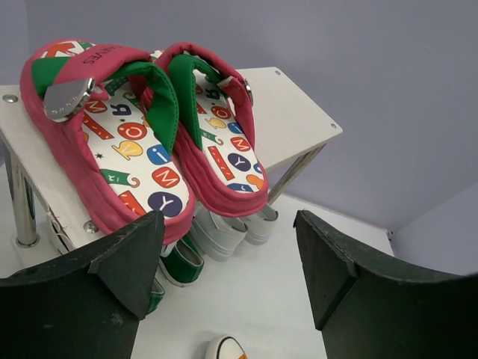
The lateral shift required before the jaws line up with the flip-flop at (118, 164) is 3.6 in left.
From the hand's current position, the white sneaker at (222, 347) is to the left.
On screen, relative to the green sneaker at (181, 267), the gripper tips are higher.
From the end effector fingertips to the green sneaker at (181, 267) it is 14.6 in.
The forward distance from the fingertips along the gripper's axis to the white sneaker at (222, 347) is 0.5 in.
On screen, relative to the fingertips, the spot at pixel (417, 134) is higher.
